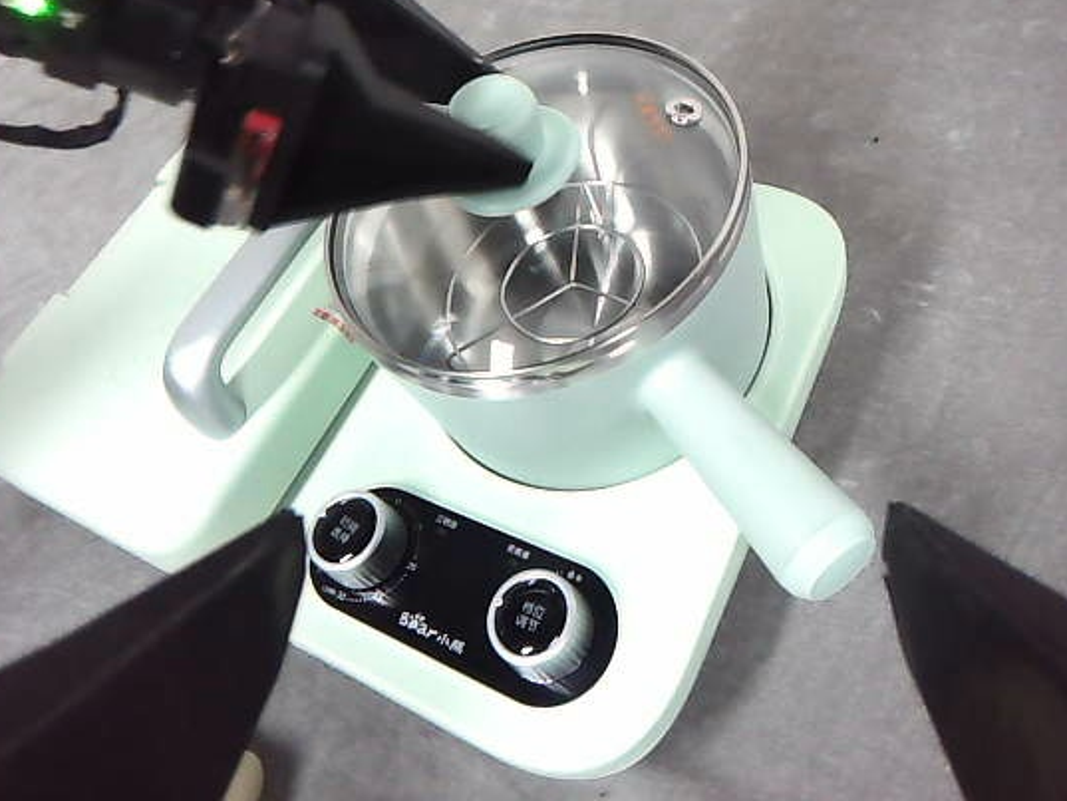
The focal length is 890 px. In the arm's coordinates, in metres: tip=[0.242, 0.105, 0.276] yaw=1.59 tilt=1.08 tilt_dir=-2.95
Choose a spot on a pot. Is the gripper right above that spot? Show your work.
Pot: pixel (603, 364)
Where the gripper would land: below the picture
Error right in the picture ≈ -0.032 m
Error up in the picture ≈ 0.111 m
Picture right, in the arm's axes = (cos(yaw), sin(yaw)) = (cos(1.59), sin(1.59)) = (-0.019, 1.000)
Picture up, in the arm's axes = (-sin(yaw), cos(yaw)) = (-1.000, -0.019)
Move = error right × picture right + error up × picture up = -0.032 × (-0.019, 1.000) + 0.111 × (-1.000, -0.019) = (-0.110, -0.034) m
New position = tip + move = (0.242, 0.105) + (-0.110, -0.034) = (0.132, 0.071) m
Length of the move = √((-0.110)² + (-0.034)²) = 0.115 m
Lined up (within 0.02 m)? 0.115 ≥ 0.02, so no
